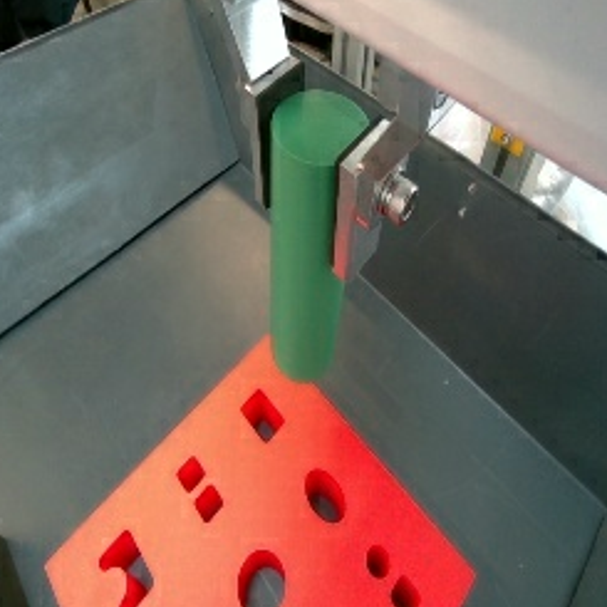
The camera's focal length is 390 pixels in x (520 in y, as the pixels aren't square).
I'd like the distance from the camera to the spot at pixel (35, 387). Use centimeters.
40.7 cm
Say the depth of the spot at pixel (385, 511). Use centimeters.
30.7 cm
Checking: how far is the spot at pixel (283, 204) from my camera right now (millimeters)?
129 mm
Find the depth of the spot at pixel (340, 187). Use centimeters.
11.7 cm
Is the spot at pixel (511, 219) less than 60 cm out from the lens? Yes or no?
yes
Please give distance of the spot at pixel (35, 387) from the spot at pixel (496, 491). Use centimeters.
47.6 cm
